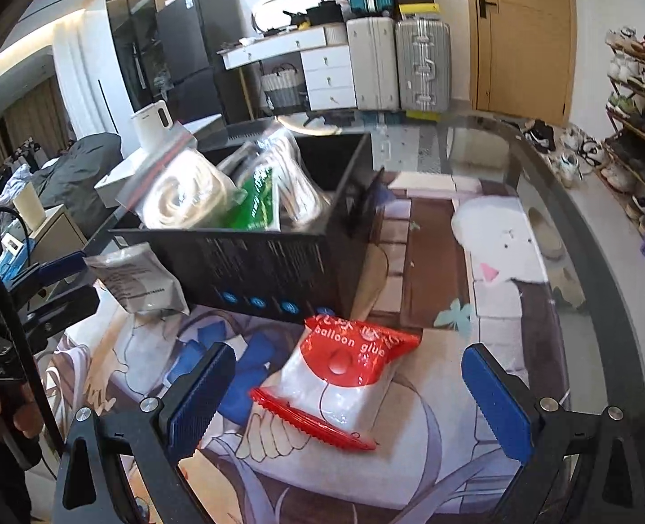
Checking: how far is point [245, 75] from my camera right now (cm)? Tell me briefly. The camera is 190.5 centimetres from point [245, 75].
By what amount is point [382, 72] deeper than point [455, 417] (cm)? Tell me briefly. Just about 133.7 centimetres.
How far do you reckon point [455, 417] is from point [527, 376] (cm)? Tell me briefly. I'd say 4.9 centimetres.
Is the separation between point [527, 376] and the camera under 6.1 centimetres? No
